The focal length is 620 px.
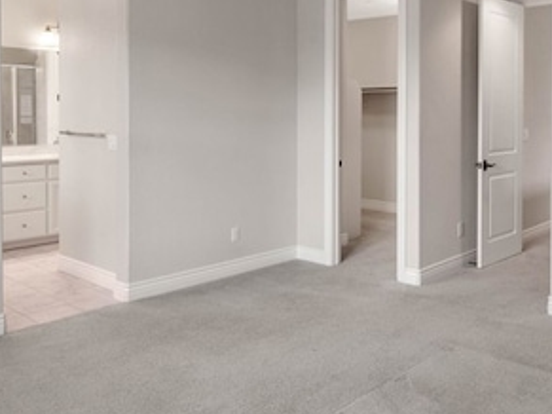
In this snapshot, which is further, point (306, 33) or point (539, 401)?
point (306, 33)

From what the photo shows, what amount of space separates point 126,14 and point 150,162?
102 centimetres

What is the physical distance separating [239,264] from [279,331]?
1.42m

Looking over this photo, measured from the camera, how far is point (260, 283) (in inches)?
191

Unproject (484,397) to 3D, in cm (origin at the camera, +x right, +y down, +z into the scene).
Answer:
(95, 86, 281)

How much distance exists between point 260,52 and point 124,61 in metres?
1.22

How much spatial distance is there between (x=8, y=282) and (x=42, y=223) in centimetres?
136

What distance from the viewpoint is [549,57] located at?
20.2ft

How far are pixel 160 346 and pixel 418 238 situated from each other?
6.75ft

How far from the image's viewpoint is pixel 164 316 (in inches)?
164

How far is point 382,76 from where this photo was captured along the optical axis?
7.84 m

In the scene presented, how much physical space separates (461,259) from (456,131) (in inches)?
42.0

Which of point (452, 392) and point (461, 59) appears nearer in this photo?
point (452, 392)

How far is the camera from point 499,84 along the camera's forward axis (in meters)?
5.01

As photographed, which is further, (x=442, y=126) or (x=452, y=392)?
(x=442, y=126)

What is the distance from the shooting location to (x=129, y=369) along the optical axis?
3.34m

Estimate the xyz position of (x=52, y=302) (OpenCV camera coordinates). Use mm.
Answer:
(-1502, 638, 4560)

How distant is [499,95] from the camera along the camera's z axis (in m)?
5.02

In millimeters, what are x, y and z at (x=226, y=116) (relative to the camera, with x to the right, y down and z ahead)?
(-370, -717, 4939)

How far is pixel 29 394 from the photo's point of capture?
10.2 ft

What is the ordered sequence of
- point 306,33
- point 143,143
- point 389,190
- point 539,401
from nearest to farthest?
point 539,401 → point 143,143 → point 306,33 → point 389,190

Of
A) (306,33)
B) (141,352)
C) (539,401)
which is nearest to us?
(539,401)

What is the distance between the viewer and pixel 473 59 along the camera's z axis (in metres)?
5.09
